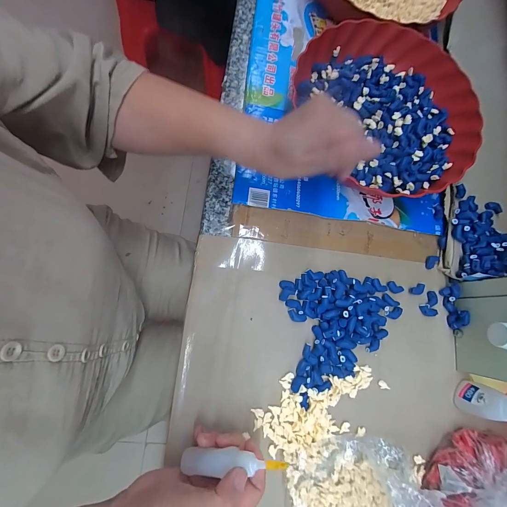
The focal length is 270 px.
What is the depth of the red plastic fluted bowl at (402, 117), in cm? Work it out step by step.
Edges: (292, 100), (479, 101)
Actual size: about 24.4 cm
Size in pixels = sqrt((479 - 292)^2 + (101 - 100)^2) = 187 px
Depth = focal length * actual size / size in pixels = 270 * 24.4 / 187 = 35.2 cm
